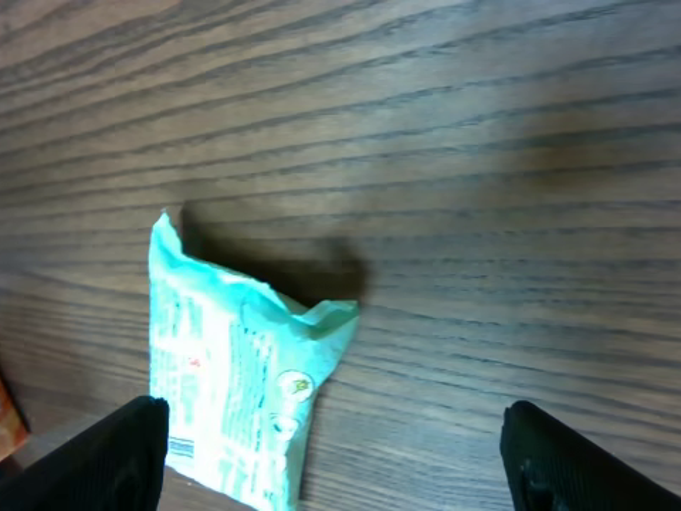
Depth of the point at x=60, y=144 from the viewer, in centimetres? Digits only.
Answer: 18.4
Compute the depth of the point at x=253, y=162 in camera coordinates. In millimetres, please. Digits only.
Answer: 159
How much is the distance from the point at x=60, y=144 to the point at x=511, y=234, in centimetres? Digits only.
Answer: 17.5
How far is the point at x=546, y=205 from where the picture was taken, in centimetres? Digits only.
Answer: 13.3
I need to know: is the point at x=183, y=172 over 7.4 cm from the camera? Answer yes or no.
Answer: Yes
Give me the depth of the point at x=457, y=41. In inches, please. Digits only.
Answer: 4.9
